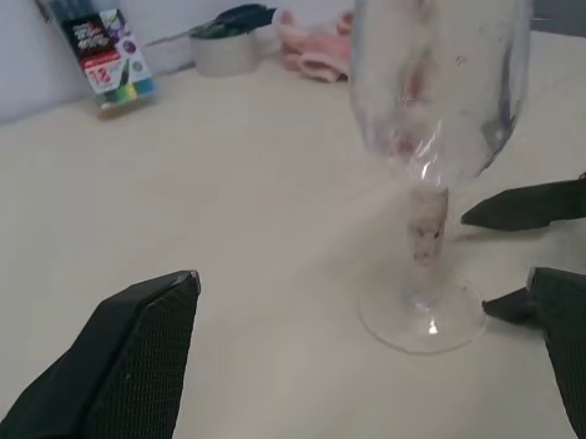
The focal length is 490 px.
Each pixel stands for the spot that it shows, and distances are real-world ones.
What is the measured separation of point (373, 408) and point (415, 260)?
74 millimetres

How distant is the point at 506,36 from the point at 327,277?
0.579 feet

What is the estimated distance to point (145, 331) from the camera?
2.95 inches

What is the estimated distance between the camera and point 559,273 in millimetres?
92

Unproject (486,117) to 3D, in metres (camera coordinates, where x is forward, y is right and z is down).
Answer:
(0.179, 0.072, -0.038)

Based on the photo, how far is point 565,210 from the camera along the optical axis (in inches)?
11.41

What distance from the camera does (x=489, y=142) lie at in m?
0.186

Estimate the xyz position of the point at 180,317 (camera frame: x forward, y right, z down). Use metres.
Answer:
(0.092, -0.021, 0.018)

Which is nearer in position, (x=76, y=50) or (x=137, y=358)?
(x=137, y=358)

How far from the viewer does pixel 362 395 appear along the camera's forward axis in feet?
0.756

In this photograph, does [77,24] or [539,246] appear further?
[77,24]

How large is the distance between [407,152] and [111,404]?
15.0cm

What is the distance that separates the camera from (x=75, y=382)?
0.207 ft

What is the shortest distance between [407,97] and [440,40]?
22 millimetres

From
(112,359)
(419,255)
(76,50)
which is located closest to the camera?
(112,359)

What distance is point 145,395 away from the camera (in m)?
0.072

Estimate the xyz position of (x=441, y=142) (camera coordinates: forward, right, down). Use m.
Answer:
(0.183, 0.056, -0.029)

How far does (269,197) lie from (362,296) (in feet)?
0.436

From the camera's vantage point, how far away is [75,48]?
0.532m

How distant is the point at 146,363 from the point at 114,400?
0.035 feet

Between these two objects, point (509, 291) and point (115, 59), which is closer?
point (509, 291)

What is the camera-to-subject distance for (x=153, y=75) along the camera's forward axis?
0.671 m

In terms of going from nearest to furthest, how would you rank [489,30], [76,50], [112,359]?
[112,359] < [489,30] < [76,50]
